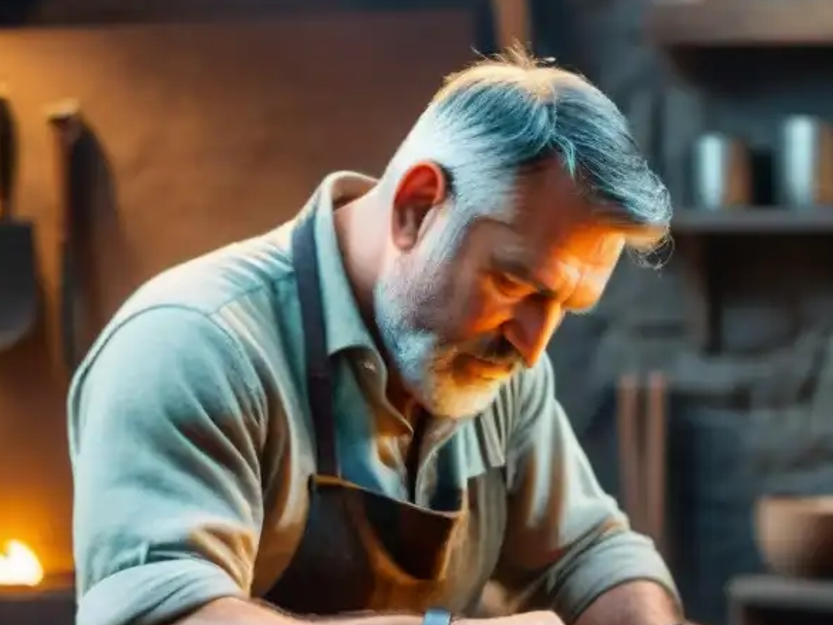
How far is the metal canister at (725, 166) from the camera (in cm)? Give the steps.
Opposite edges: (717, 131), (717, 210)
Actual size ~ 23.5 cm
Apparent size = 210 - 131 = 79 px
Focal length ~ 1930 px
Depth = focal length * actual size / apparent size = 1930 * 23.5 / 79 = 574.1 cm
